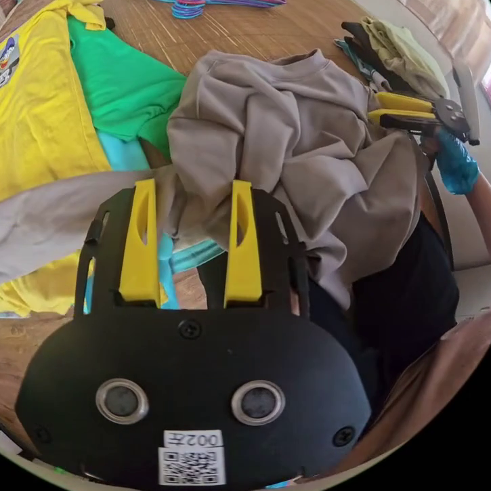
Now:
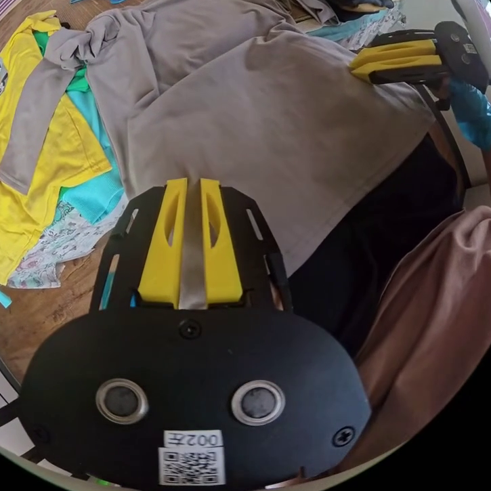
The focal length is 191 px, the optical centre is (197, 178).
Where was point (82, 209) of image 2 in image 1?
hidden
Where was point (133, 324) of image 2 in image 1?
on the gripper
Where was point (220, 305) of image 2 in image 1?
on the gripper
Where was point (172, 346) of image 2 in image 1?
on the gripper
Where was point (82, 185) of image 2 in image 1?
hidden
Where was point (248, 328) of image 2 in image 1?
on the gripper
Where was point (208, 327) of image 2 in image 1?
on the gripper
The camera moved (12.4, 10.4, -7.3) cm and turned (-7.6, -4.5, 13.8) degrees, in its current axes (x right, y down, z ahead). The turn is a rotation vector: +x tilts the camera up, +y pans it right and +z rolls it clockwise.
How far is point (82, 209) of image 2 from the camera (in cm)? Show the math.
Same point in image 1: hidden, so can't triangulate
Depth ≈ 25.3 cm
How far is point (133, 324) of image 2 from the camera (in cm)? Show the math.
Same point in image 1: it moves with the camera, so can't triangulate
Depth ≈ 4.6 cm
